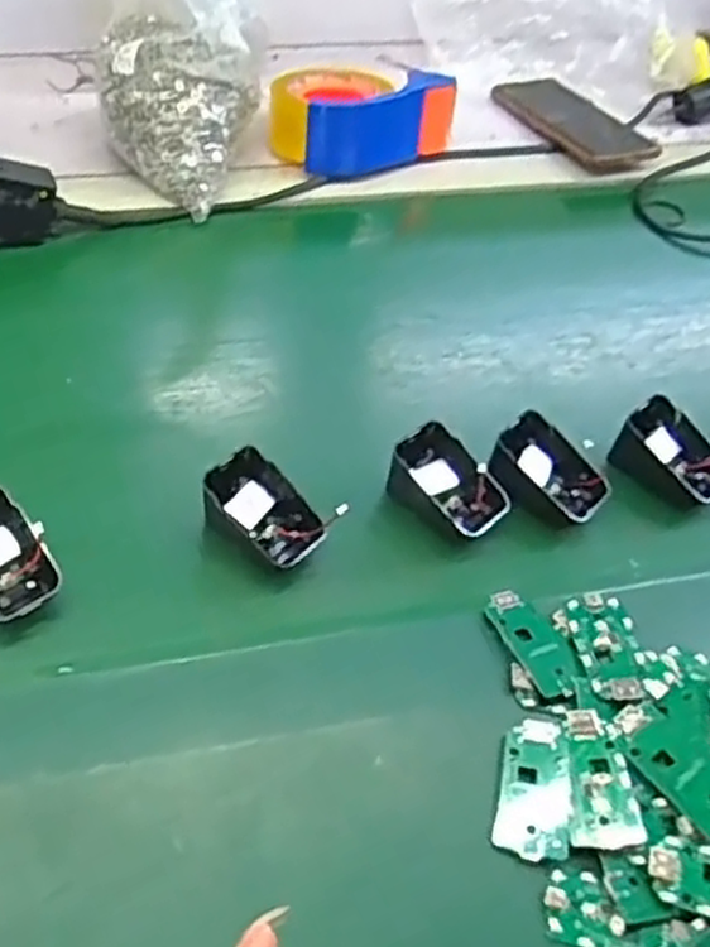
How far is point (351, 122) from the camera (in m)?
0.76
